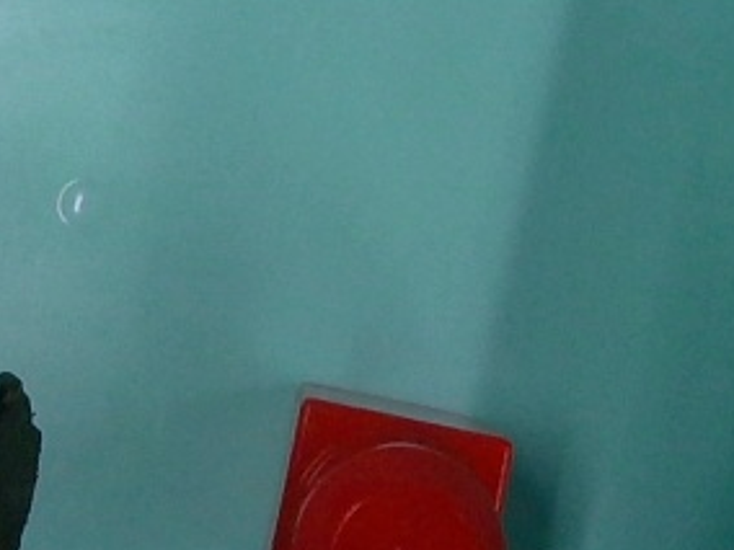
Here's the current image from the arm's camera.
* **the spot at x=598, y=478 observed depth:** 19.1cm
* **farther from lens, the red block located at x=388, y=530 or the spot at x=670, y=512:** the spot at x=670, y=512
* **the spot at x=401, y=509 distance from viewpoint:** 12.8cm
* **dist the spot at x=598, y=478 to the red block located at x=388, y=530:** 7.5cm
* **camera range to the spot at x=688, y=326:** 19.4cm
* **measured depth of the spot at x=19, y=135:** 18.8cm
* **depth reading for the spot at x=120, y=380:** 18.8cm
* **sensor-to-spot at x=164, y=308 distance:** 18.9cm
